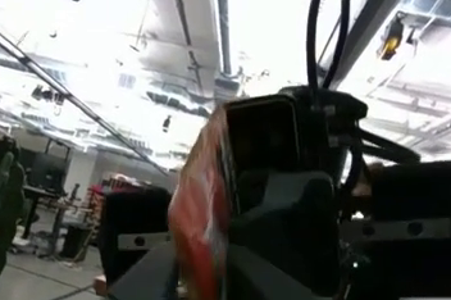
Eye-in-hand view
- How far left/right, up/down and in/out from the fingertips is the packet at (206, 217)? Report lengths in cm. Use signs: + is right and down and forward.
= -0.2, -1.6, -0.6
